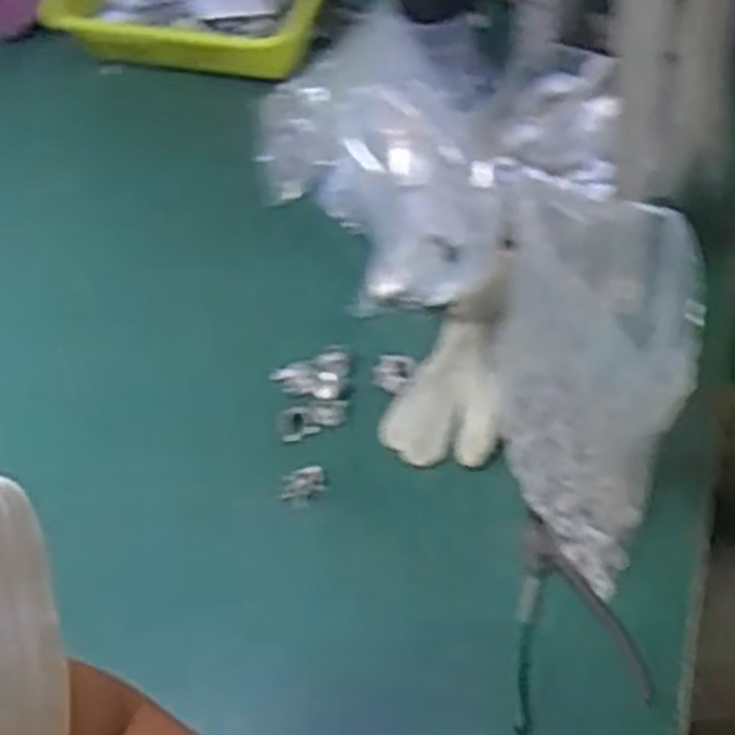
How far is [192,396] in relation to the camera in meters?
0.837

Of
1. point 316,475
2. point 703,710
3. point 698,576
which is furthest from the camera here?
point 703,710

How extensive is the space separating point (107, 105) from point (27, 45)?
114mm

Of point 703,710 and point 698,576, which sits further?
point 703,710

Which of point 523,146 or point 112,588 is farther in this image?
point 523,146

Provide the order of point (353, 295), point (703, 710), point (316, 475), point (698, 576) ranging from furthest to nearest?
point (703, 710), point (353, 295), point (316, 475), point (698, 576)

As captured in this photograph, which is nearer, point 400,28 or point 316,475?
point 316,475

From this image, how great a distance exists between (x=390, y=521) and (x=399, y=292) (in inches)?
7.49

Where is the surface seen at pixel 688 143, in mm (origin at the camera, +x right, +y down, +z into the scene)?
(218, -151, 638)

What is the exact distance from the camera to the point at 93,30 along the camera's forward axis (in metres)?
0.968

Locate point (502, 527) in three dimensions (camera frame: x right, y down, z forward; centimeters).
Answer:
(9.5, 11.0, 68.9)

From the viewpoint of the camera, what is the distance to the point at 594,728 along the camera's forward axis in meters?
0.609

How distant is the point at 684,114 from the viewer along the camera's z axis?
63.2cm

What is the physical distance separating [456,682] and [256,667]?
0.429 ft

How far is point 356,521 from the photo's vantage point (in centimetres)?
71.8

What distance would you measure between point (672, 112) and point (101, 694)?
484 millimetres

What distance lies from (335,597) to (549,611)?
0.473ft

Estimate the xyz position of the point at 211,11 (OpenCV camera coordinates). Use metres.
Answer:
(-0.158, -0.366, 1.010)

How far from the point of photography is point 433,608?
0.671 meters

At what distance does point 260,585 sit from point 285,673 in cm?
6.5

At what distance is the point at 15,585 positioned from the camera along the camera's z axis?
0.342 m

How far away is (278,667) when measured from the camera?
67.0cm

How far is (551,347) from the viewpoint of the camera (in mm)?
706
